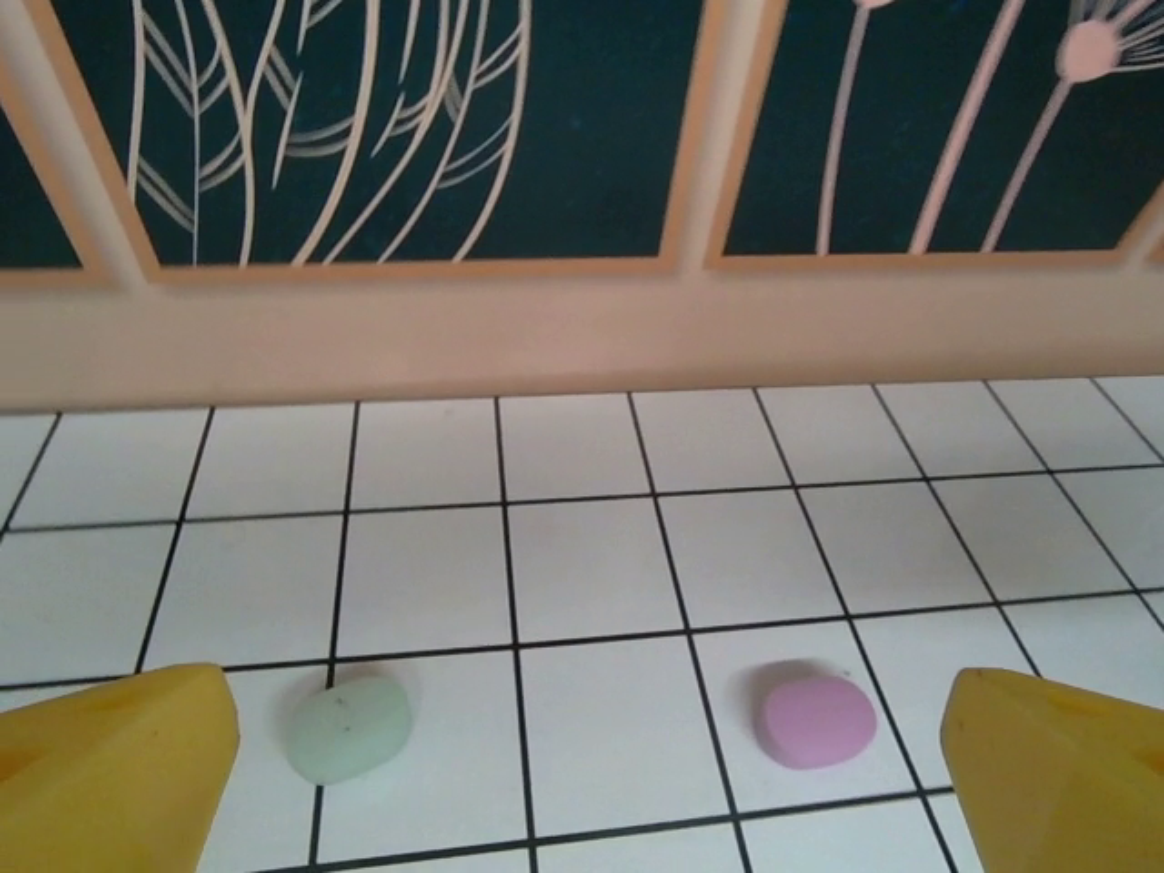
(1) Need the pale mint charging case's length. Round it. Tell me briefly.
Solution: Around 0.06 m, longest side.
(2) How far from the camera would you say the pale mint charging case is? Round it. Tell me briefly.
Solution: It's 0.34 m away.
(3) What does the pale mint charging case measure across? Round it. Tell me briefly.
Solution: My estimate is 0.04 m.
